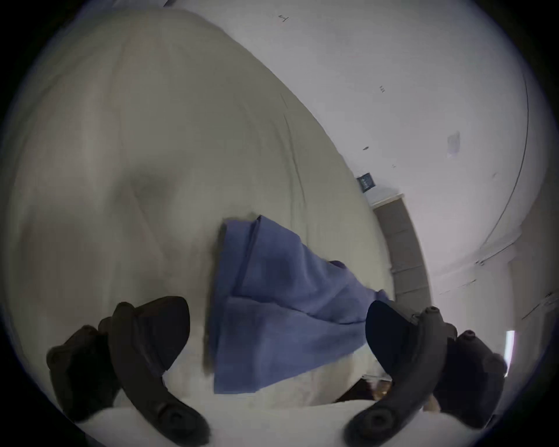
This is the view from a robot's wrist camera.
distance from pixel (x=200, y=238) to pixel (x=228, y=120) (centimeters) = 16.6
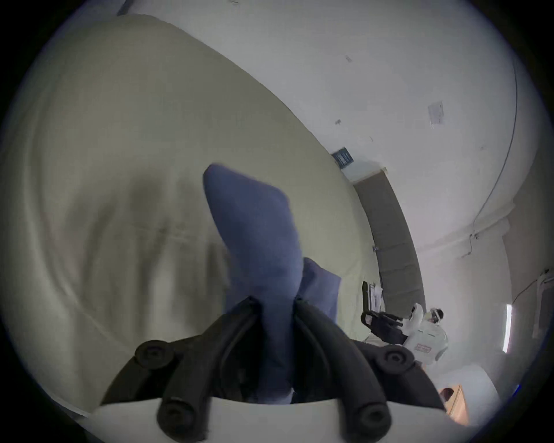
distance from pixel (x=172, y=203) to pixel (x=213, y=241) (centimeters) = 7.5
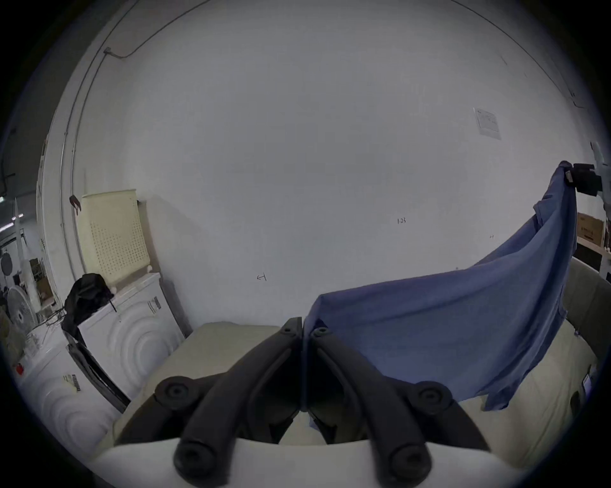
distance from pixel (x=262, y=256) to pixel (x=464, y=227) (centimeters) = 97.1
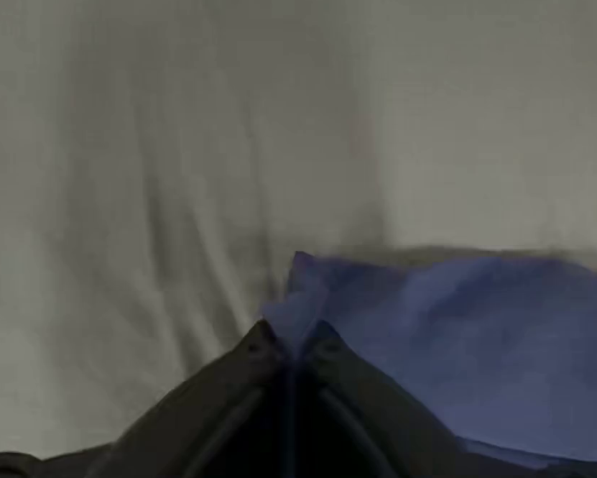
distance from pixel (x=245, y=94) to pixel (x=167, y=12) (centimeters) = 4.6
